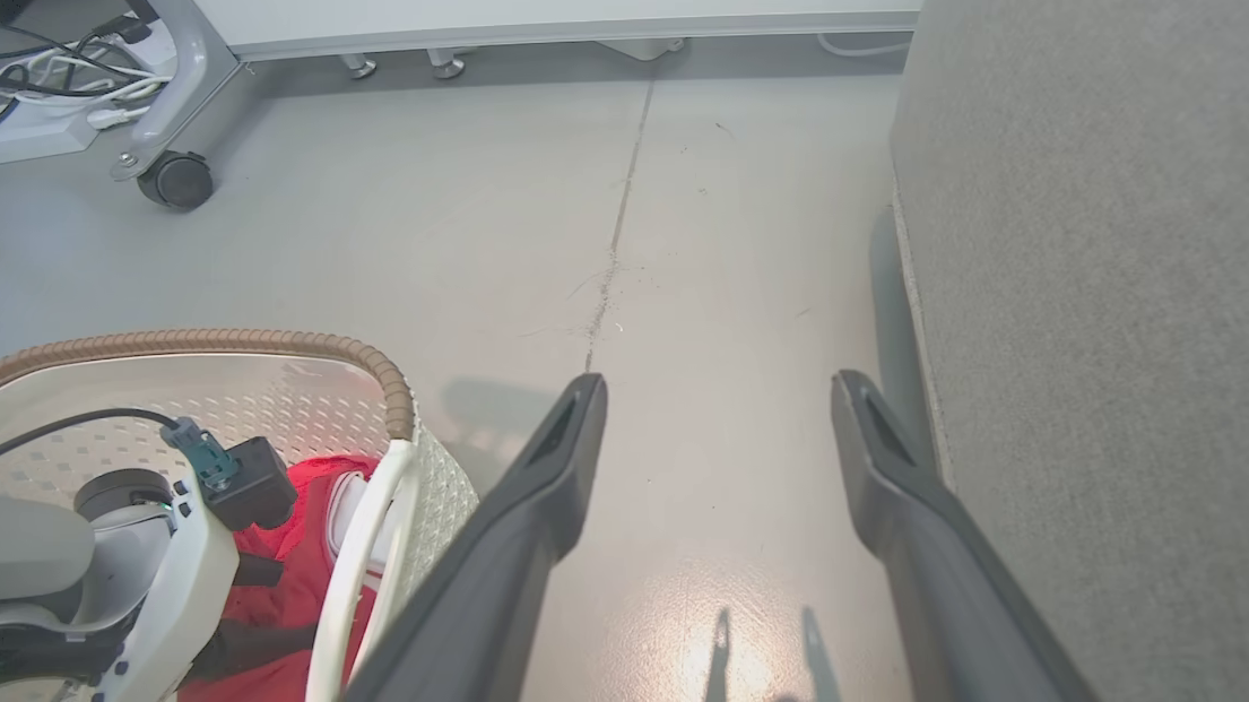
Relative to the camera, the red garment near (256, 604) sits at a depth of 28.5 centimeters.
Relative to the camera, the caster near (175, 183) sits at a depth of 55.5 centimeters.
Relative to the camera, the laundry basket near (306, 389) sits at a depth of 30.7 centimeters.
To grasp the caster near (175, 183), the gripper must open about 6.1 centimeters.
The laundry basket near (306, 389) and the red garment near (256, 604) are 11.3 centimeters apart.
